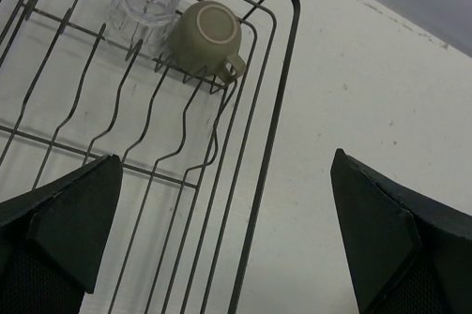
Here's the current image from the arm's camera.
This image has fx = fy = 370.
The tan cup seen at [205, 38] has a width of 6.8 cm.
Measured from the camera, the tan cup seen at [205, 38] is 33.1 cm away.
